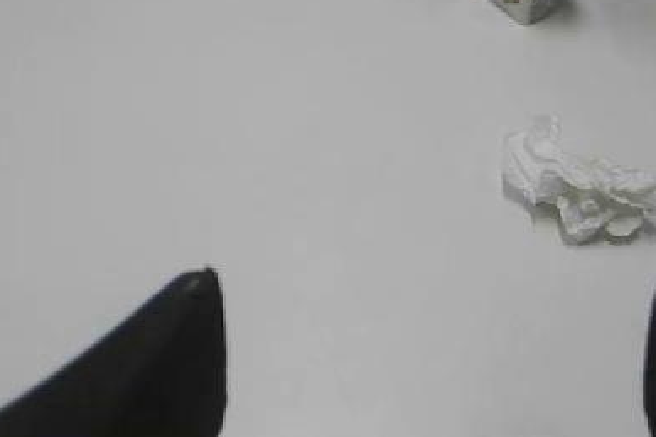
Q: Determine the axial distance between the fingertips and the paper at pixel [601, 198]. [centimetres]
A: Around 25.0 centimetres forward.
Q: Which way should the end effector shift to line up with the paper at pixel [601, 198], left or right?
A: Right, that's it.
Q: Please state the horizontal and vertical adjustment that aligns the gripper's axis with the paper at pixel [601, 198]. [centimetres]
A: Move 8.4 centimetres right and 10.6 centimetres down.
